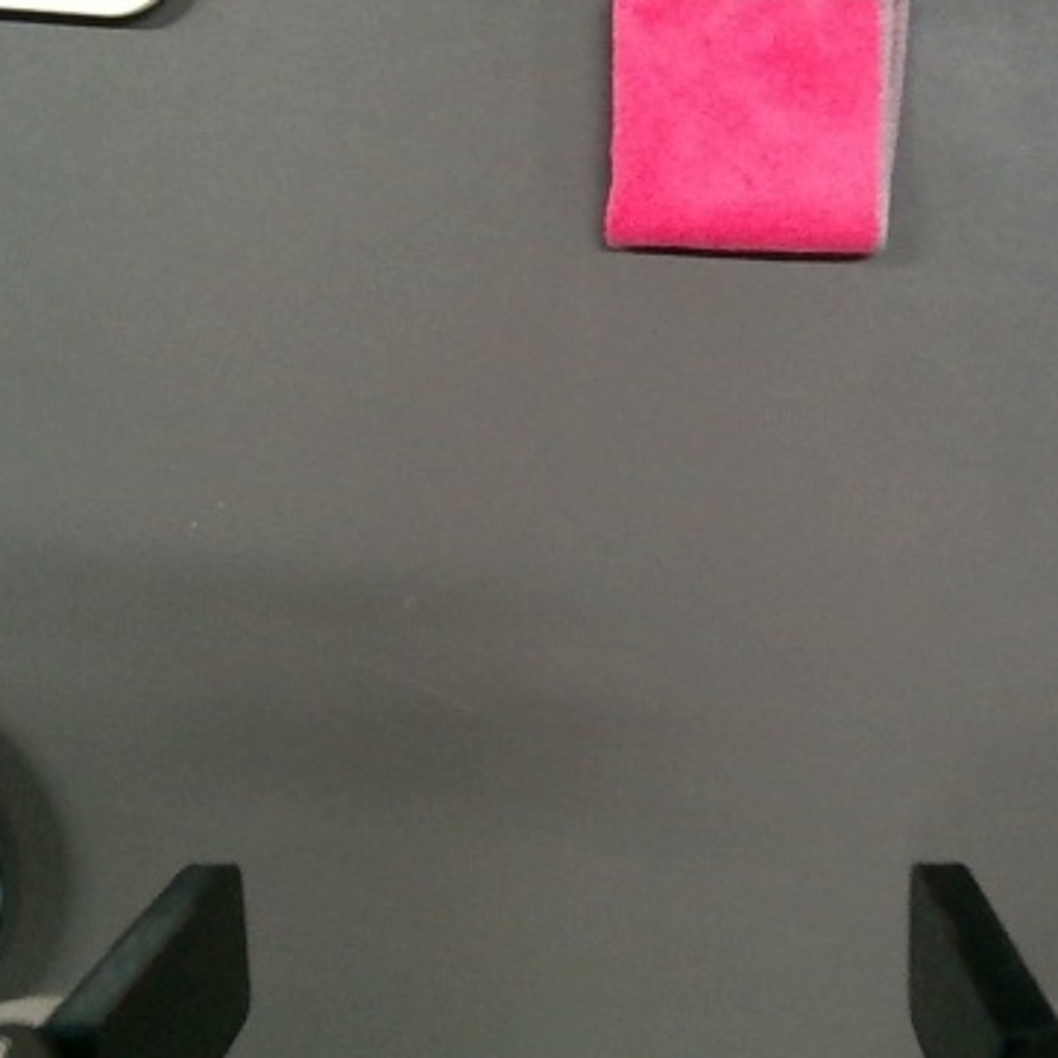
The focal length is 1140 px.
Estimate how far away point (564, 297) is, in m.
0.516
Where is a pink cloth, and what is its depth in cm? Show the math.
Location: (754, 65)
Edges: (613, 100), (897, 110)
Apparent size = √((897 - 613)² + (110 - 100)²) = 284 px
Physical size ≈ 12.0 cm
Depth = focal length × physical size / apparent size = 1140 × 12.0 / 284 = 48.2 cm
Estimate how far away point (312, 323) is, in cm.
52.8
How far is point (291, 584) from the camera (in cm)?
55.3
